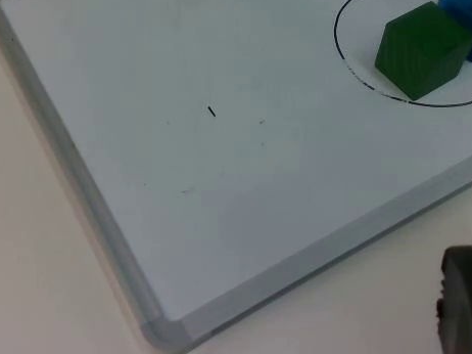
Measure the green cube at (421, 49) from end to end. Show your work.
True size: about 6.8 cm
Edges: (392, 82), (451, 17)
Size in the image = sqrt((451 - 392)^2 + (82 - 17)^2) = 88 px
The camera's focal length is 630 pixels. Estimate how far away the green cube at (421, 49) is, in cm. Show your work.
Depth = focal length * true size / size in the image = 630 * 6.8 / 88 = 48.7 cm
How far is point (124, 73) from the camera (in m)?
0.531
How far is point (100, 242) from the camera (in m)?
0.428
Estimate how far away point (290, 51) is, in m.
0.549
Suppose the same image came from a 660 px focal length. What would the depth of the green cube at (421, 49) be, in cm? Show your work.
Depth = focal length * true size / size in the image = 660 * 6.8 / 88 = 51.0 cm
